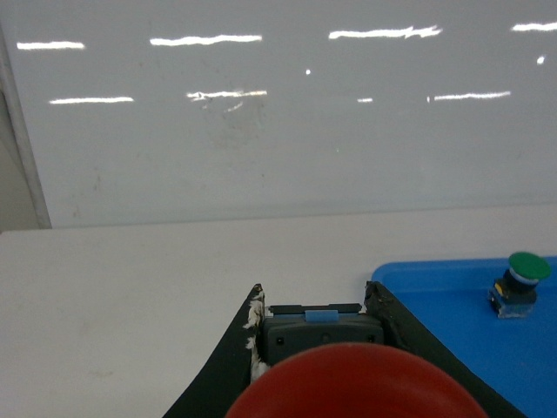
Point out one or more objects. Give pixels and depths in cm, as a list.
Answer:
- red button (357,383): 5.9 cm

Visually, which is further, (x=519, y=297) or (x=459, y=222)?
(x=459, y=222)

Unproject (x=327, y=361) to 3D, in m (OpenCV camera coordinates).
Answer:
(0.007, 0.025, 0.063)

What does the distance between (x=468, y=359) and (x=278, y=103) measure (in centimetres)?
40.6

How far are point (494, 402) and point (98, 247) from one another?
572 mm

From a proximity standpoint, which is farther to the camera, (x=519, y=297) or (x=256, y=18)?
(x=256, y=18)

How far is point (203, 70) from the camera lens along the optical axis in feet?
1.625

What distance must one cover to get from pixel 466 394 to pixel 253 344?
1.61 inches

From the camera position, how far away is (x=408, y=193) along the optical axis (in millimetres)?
583

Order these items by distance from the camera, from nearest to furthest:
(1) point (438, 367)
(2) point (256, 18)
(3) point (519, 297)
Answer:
1. (1) point (438, 367)
2. (3) point (519, 297)
3. (2) point (256, 18)

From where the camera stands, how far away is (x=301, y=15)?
475 mm

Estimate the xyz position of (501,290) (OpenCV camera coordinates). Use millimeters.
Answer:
(234, 77, 382)

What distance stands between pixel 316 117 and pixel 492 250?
1.037ft

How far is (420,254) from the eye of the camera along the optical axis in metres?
0.488

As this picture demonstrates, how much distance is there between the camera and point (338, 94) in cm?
51.9

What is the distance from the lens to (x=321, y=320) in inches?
3.40

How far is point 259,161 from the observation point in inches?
21.62

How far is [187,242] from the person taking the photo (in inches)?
20.97
